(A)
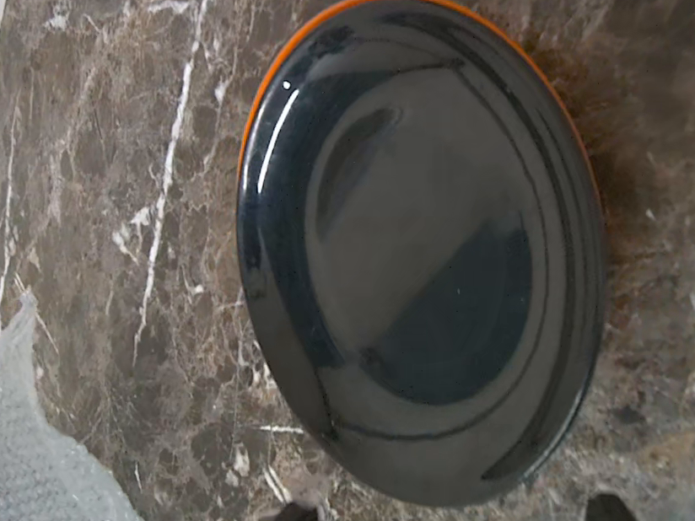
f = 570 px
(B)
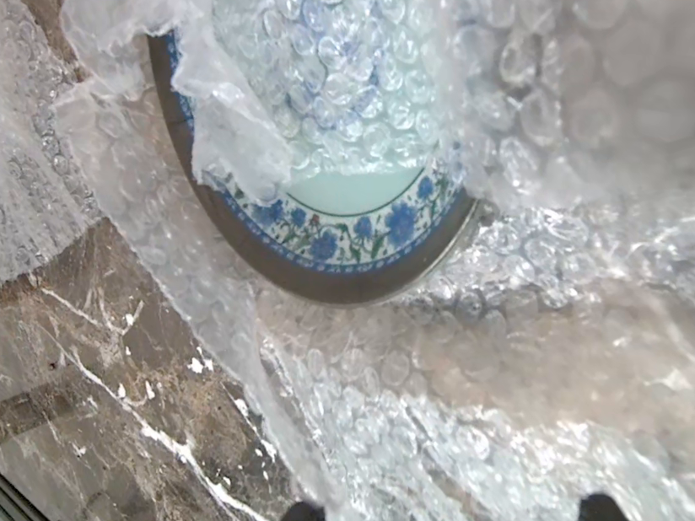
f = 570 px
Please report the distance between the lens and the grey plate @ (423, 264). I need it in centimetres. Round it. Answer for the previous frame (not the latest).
approx. 19 cm
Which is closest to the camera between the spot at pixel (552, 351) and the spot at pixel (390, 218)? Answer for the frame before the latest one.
the spot at pixel (552, 351)
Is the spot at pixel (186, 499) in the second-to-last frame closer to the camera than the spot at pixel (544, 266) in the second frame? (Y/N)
N
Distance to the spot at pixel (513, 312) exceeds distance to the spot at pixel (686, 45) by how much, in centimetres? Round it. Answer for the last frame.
approx. 8 cm
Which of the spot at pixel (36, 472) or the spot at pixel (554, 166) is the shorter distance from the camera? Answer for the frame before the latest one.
the spot at pixel (554, 166)
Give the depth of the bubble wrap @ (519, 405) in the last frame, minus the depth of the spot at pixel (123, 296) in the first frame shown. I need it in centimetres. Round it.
-19 cm
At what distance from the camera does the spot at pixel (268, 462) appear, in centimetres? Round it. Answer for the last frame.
approx. 28 cm
